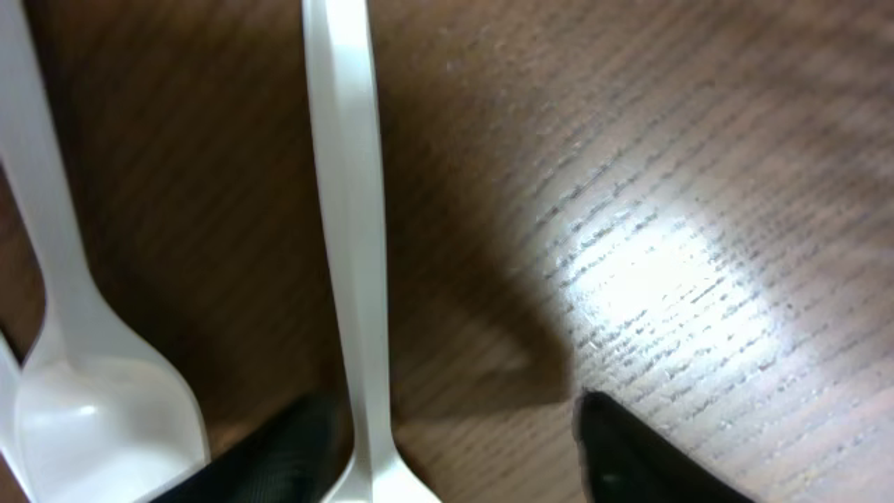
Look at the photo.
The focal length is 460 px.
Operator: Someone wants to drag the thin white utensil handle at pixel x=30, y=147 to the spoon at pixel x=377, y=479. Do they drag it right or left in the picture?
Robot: Right.
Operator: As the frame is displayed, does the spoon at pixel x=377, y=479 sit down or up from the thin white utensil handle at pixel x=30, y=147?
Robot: Down.
